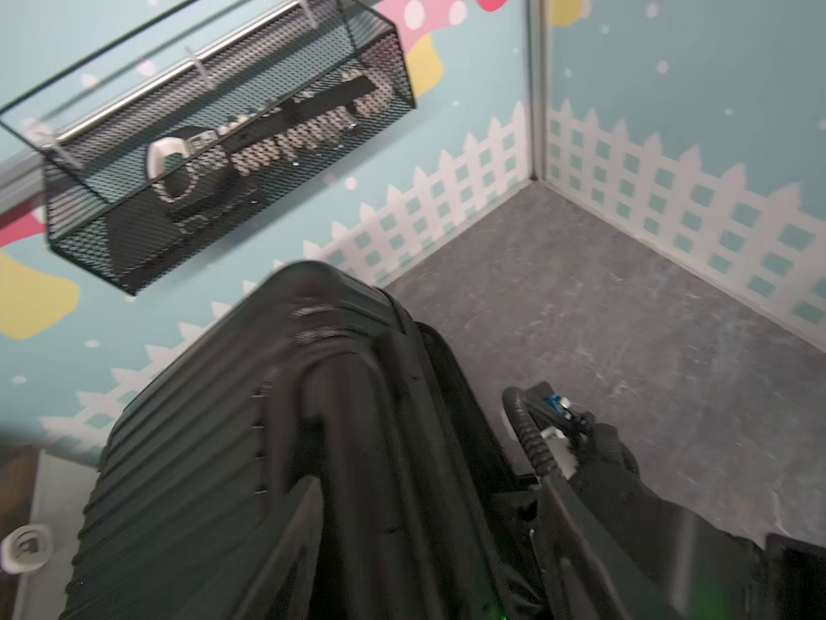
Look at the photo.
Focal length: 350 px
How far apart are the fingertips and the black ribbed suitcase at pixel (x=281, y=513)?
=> About 3.7 cm.
